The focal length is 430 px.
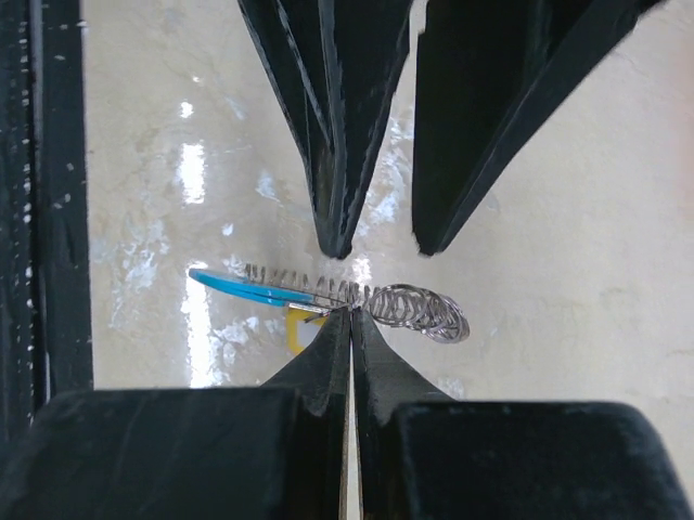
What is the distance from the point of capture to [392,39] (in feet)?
0.259

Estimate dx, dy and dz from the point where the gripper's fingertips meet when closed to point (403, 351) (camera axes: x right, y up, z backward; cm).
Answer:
(4.1, -5.3, -20.4)

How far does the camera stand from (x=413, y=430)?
3.2cm

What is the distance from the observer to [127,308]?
1.090 feet

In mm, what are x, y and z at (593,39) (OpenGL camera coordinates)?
(48, 46, -85)

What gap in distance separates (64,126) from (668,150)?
0.529m

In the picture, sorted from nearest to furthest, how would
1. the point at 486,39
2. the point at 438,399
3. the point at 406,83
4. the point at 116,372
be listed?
the point at 438,399 → the point at 486,39 → the point at 116,372 → the point at 406,83

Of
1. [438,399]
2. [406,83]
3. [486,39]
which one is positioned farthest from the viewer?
[406,83]

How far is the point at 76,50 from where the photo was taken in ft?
1.124

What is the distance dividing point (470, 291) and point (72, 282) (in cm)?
32.2

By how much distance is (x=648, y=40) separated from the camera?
0.400 metres

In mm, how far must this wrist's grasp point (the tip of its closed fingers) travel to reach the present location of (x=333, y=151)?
65

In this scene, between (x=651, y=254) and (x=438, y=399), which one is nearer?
(x=438, y=399)

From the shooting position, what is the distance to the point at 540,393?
364 mm

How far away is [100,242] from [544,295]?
1.216ft

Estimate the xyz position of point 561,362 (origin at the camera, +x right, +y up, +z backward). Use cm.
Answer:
(17.8, -8.3, -36.8)

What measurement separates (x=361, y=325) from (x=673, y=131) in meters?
0.428

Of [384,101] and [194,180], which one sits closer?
[384,101]

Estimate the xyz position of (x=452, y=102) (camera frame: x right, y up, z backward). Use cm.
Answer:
(2.6, 4.5, -11.6)

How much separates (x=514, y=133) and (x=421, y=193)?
0.040m

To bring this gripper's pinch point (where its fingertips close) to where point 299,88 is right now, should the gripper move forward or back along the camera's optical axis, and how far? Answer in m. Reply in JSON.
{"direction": "back", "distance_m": 0.037}

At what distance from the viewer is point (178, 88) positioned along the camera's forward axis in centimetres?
34.8

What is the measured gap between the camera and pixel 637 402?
0.373 meters

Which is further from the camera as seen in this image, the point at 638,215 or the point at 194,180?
the point at 638,215

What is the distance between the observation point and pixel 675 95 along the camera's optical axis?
0.399 metres

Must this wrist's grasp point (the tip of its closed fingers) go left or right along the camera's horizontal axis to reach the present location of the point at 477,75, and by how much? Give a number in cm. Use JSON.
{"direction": "right", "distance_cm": 3.2}

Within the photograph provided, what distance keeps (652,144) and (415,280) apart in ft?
0.854
